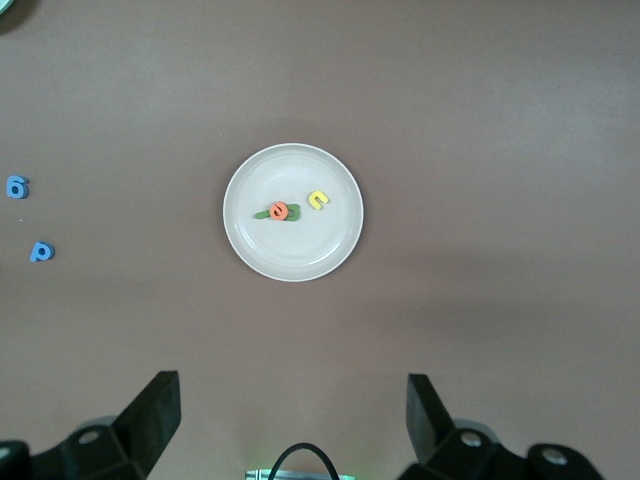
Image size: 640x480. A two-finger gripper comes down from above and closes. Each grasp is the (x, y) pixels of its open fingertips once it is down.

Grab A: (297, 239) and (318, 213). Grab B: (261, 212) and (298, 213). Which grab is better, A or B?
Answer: B

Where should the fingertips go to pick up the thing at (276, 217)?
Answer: [[268, 199], [291, 224]]

